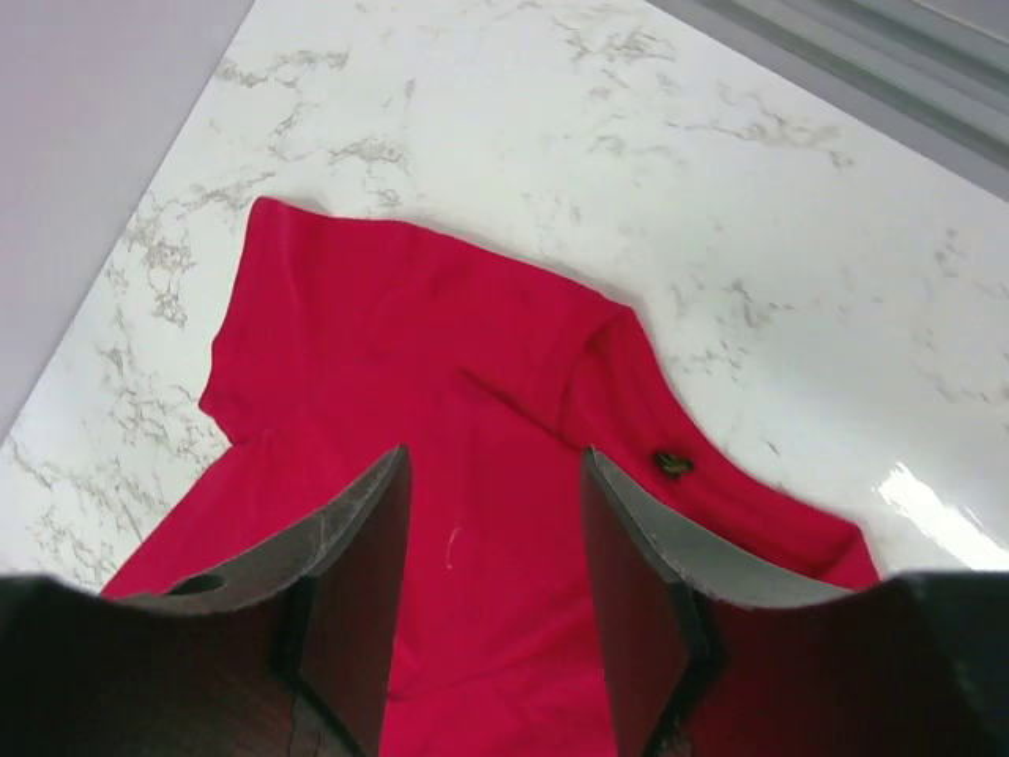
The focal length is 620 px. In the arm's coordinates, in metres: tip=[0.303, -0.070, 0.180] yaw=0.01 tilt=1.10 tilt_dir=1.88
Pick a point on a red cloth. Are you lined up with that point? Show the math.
Red cloth: at (372, 335)
Where the gripper would land if it went straight down: (667, 468)
Error right in the picture ~ -0.181 m
Error up in the picture ~ 0.085 m
Picture right, in the arm's axes = (cos(yaw), sin(yaw)) = (cos(0.01), sin(0.01)) = (1.000, 0.010)
Picture up, in the arm's axes = (-sin(yaw), cos(yaw)) = (-0.010, 1.000)
Move = error right * picture right + error up * picture up = -0.181 * (1.000, 0.010) + 0.085 * (-0.010, 1.000) = (-0.182, 0.083) m
New position = tip + move = (0.303, -0.070) + (-0.182, 0.083) = (0.121, 0.013) m
Distance to move = sqrt((-0.182)**2 + 0.083**2) = 0.200 m
Lined up (within 0.02 m)? 0.200 >= 0.02, so no
